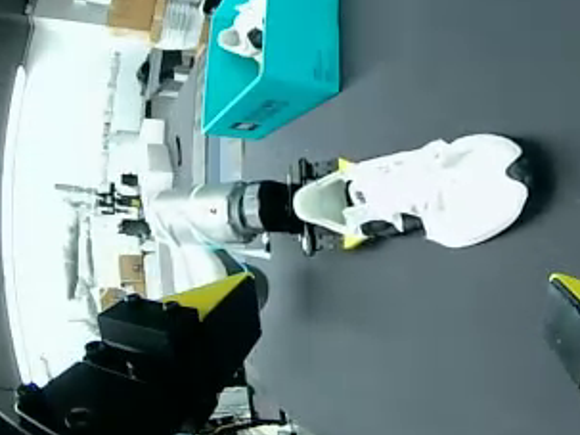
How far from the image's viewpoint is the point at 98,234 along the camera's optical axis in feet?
14.02

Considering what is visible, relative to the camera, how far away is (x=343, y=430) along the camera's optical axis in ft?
2.21

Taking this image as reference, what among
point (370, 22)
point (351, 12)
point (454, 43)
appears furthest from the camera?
point (351, 12)

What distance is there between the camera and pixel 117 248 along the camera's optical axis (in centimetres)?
439.6

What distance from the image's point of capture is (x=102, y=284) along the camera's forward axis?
4.28m

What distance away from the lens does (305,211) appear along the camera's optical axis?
51.1 centimetres

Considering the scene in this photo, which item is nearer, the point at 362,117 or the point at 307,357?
the point at 362,117

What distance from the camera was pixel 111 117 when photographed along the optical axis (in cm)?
398.0

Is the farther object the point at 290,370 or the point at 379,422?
the point at 290,370

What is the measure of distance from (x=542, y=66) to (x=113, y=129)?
14.601 ft

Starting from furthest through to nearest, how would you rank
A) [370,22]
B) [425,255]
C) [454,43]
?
[370,22]
[425,255]
[454,43]

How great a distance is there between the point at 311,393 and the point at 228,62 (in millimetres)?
759

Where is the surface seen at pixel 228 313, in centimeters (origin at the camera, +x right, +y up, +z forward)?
(-1.7, -2.6, 10.7)

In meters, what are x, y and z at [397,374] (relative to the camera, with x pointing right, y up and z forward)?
(0.135, -0.226, 0.526)

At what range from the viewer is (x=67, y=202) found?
63.97 inches

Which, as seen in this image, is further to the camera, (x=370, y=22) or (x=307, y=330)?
(x=307, y=330)

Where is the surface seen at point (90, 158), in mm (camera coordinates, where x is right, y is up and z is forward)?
(-2262, 522, 4090)

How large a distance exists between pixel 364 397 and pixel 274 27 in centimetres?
59.7

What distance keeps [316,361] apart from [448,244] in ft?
1.48

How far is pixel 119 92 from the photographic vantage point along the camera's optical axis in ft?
14.02

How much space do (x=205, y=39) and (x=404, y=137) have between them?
8.922ft

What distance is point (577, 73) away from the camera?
0.889 feet

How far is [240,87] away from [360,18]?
1.408 ft
